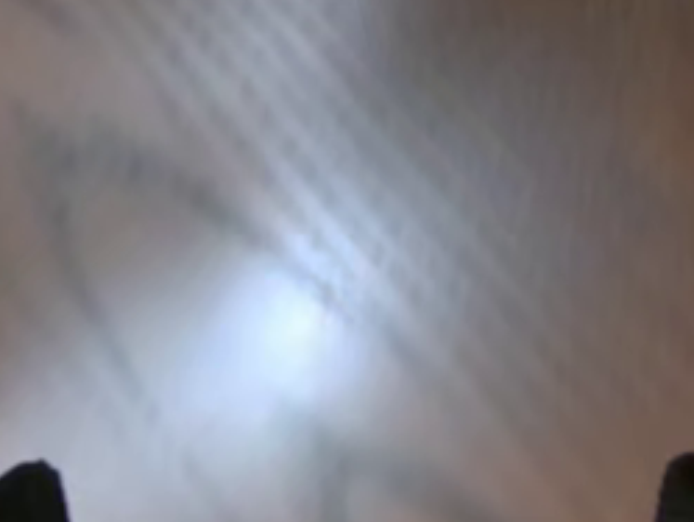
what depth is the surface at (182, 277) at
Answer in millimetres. Close to 235 mm.
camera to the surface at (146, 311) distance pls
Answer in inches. The depth is 9.5 in.
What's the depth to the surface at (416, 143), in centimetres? Around 20.0 cm.
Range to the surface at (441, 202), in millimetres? 202 mm.
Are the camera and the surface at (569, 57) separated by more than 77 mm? Yep.
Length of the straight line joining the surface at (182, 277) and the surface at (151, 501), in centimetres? It comes to 7.0 cm.
